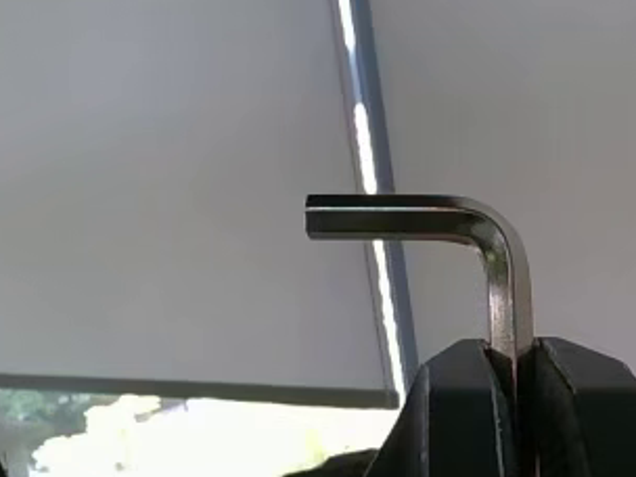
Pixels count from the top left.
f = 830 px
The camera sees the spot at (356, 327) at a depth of 936 mm.
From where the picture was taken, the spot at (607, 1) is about 708 mm away.
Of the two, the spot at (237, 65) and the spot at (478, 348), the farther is the spot at (237, 65).
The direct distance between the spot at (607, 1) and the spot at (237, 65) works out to 426 mm.
